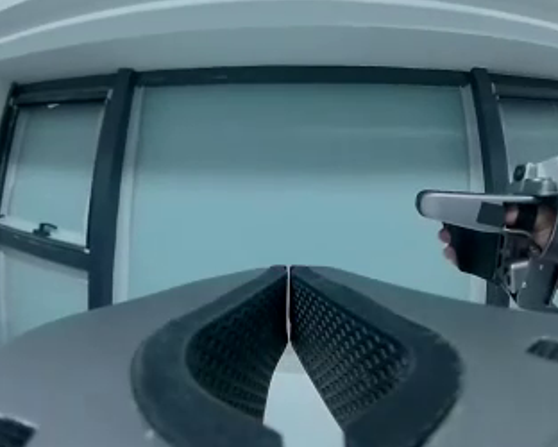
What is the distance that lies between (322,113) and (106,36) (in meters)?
0.992

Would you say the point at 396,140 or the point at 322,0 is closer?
the point at 322,0

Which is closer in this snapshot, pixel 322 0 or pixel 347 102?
pixel 322 0

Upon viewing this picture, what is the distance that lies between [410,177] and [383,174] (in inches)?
4.78

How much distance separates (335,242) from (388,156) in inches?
16.93

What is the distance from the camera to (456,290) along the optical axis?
1.102 metres

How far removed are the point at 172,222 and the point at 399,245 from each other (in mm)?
978

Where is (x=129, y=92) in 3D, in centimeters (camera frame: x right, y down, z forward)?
(-74.7, -59.7, 111.2)

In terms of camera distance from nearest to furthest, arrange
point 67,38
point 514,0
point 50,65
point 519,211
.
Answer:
point 519,211 < point 514,0 < point 67,38 < point 50,65

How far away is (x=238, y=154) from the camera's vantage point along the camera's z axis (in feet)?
3.742

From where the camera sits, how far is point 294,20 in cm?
74.0

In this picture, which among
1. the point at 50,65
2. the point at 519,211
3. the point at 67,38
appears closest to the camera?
the point at 519,211

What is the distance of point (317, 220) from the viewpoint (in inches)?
44.44

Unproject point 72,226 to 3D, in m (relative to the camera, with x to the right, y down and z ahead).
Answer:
(-1.053, 0.077, 1.241)

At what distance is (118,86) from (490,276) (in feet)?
4.843

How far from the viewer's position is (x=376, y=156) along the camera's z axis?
108.8 cm

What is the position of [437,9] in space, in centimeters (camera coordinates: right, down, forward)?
(60.6, -74.9, 69.3)

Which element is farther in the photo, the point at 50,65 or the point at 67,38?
the point at 50,65

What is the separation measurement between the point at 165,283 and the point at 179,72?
976 millimetres

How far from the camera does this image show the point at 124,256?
1.216m

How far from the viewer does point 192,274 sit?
47.00 inches

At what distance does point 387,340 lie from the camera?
0.252ft

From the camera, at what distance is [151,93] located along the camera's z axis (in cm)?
116.3
